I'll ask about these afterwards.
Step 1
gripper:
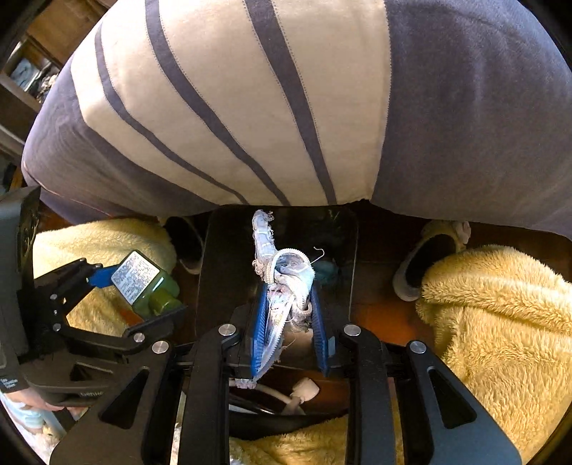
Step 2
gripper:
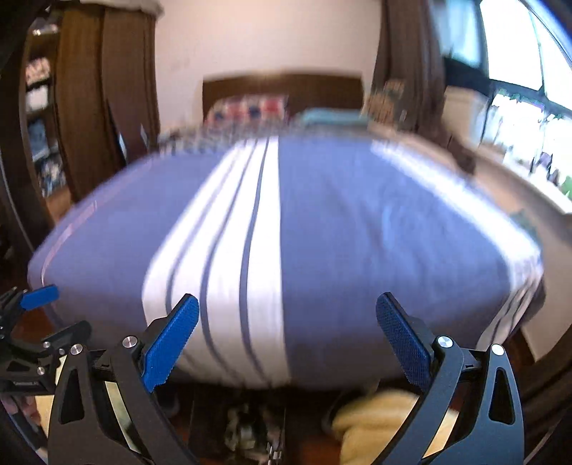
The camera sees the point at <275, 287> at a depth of 274 millimetres.
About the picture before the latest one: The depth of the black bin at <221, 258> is 309 millimetres.
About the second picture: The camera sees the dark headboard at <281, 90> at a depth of 1665 millimetres.
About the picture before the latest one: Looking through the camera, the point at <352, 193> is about 205 millimetres away.
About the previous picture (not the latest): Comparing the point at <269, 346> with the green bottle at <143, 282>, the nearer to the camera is the point at <269, 346>.
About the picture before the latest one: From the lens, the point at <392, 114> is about 89 millimetres away.
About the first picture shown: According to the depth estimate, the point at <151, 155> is 147 millimetres from the camera.
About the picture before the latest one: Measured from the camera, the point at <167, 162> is 159 millimetres away.
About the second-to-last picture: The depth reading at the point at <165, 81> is 82 millimetres.
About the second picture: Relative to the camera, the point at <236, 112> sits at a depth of 1473 millimetres.
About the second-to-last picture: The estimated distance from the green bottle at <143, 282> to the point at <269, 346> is 108 millimetres.
